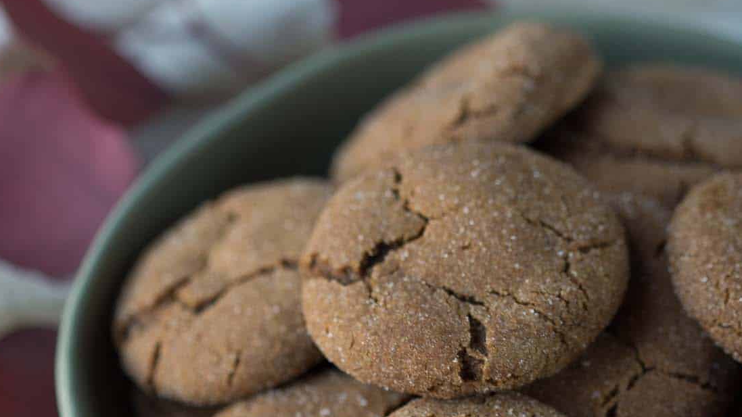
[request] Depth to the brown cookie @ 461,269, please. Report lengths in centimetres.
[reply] Somewhere near 40.5 centimetres.
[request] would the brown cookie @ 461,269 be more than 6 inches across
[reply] no
